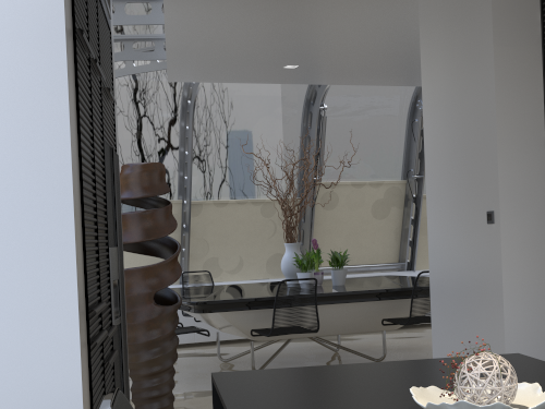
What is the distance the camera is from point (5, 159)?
11.2 feet

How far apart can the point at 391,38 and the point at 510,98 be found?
3.19 metres

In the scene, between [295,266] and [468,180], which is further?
[295,266]

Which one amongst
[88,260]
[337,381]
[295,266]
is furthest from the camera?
[295,266]

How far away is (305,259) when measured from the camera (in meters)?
9.14

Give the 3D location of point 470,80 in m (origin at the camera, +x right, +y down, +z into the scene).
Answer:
(1.15, -0.72, 5.61)

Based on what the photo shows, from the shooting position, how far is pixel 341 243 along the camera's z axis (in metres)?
12.5

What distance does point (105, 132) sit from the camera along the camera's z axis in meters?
5.17

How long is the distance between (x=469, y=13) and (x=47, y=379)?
3.38 meters

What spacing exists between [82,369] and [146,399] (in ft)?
11.2

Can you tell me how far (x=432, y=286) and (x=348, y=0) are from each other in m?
2.08

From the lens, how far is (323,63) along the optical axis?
9.34m

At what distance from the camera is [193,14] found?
711 cm

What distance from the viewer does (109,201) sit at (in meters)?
5.07

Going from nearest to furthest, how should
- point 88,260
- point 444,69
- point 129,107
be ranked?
point 88,260, point 444,69, point 129,107

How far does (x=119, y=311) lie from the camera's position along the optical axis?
5.31 m

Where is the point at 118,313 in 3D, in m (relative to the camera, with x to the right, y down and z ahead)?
(-0.83, 0.59, 5.23)

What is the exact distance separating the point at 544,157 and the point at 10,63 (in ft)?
9.81

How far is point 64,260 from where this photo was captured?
341cm

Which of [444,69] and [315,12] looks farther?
[315,12]

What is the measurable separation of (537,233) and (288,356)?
530 centimetres

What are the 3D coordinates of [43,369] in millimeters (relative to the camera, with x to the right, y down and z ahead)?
(-804, 578, 3391)

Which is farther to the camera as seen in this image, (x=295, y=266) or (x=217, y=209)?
(x=217, y=209)
